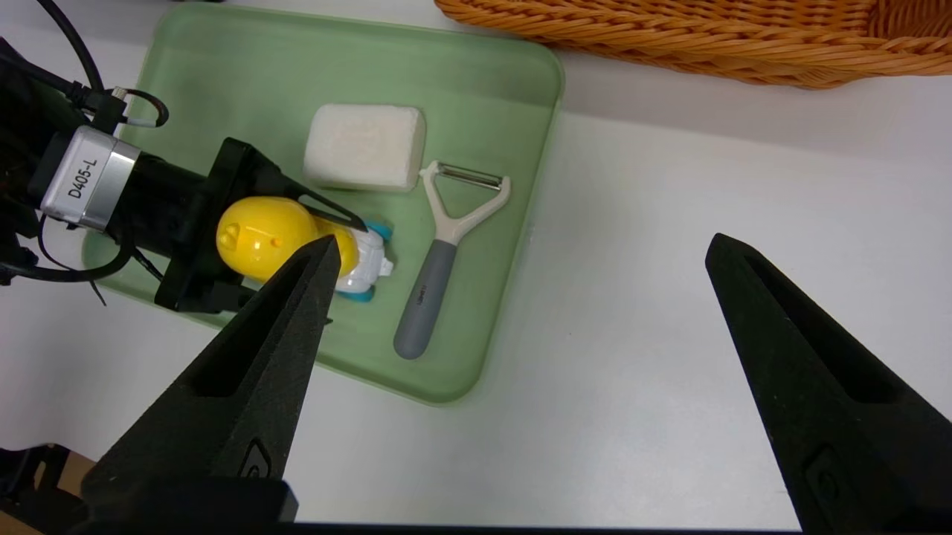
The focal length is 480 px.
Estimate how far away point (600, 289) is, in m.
0.324
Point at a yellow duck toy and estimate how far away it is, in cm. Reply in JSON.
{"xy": [260, 237], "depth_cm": 26.0}
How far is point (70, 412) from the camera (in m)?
0.417
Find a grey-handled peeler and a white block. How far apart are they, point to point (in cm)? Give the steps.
Grey-handled peeler: at (439, 268), depth ≈ 33.3 cm
White block: at (364, 147), depth ≈ 34.8 cm
Gap in the image plane ≈ 10.4 cm
Depth gap = 34.8 - 33.3 = 1.5 cm
Distance = √(gap in the image plane² + depth gap²) = √(10.4² + 1.5²) = 10.5 cm
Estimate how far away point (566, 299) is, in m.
0.328
